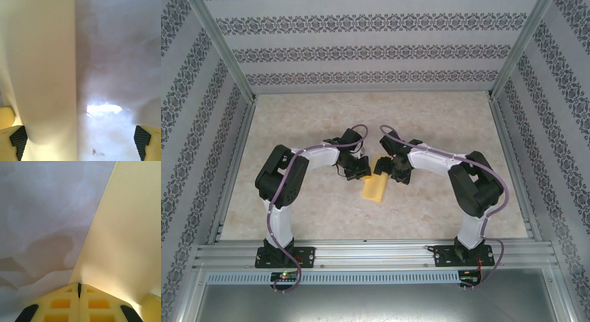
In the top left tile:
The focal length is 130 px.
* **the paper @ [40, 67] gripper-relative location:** 3 cm to the left, 4 cm up, 3 cm forward
